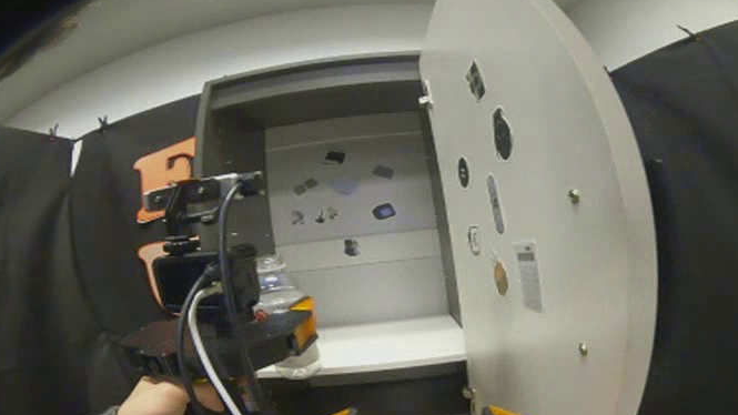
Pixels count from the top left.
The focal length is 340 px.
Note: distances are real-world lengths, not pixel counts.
- I want to know how far the spot at pixel (x=342, y=153) is from the spot at pixel (x=329, y=71).
- 34.6 centimetres
- How far back from the lens is the spot at pixel (x=238, y=229)?
- 66.4 centimetres
- what depth is the spot at pixel (x=344, y=239) at
- 87.2 centimetres
- Is the camera more than 100 centimetres away from the spot at pixel (x=329, y=71)?
- nope
- Determine whether the spot at pixel (x=638, y=234) is positioned farther from the camera than the spot at pixel (x=342, y=153).
- nope
